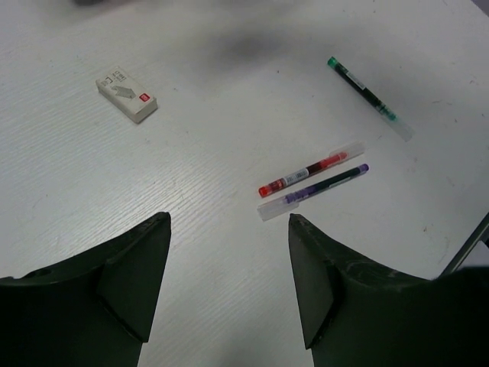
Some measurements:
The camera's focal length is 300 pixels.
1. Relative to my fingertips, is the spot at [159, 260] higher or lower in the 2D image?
lower
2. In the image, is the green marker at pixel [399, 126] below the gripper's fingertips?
no
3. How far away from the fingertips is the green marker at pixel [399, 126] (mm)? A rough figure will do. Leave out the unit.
324
